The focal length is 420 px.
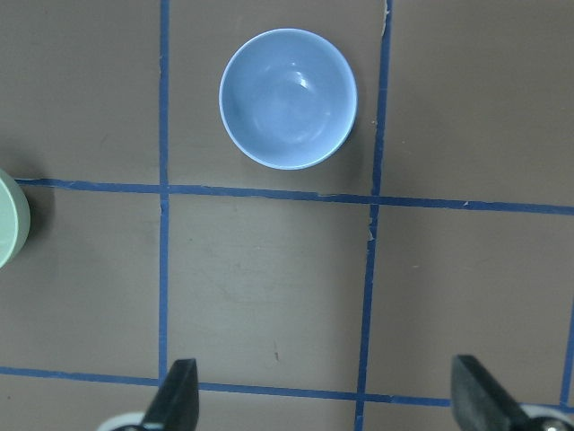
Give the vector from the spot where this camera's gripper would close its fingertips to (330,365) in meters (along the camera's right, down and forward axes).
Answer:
(0.037, 0.120, 0.340)

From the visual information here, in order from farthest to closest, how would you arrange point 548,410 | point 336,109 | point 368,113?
1. point 548,410
2. point 368,113
3. point 336,109

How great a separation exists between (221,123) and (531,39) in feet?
1.142

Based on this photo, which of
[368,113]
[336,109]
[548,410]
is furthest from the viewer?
[548,410]

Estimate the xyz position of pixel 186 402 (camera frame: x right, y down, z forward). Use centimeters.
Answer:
(-3.2, 5.8, 13.1)

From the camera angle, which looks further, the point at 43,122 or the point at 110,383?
the point at 110,383

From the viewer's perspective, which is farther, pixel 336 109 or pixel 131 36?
pixel 131 36

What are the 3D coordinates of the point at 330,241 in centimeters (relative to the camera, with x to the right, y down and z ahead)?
(4.7, 2.8, 48.1)

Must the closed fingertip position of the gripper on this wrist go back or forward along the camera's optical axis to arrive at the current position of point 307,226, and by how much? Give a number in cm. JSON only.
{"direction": "forward", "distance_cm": 32.0}

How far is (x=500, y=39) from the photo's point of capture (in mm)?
445

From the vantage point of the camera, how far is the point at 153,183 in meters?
0.481

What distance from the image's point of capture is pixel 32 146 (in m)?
0.482

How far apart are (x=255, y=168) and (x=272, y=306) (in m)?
0.164

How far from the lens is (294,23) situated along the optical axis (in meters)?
0.452

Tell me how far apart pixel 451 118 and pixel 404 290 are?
20.1cm

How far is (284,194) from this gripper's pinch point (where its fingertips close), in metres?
0.327

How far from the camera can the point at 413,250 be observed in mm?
478

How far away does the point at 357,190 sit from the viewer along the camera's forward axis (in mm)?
472

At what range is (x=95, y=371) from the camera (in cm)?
51.5

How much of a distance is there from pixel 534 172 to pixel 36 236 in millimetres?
579

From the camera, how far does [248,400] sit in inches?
20.09

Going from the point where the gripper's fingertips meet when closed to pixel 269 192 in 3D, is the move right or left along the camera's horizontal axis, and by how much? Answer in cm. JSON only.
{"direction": "left", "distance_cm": 3.5}

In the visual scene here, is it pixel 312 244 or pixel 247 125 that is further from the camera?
pixel 312 244

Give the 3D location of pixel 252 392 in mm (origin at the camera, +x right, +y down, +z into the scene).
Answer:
(-45, 215, 509)

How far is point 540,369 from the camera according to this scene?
0.490 m

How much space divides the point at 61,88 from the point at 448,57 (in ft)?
1.421

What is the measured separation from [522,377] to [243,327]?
1.105 feet
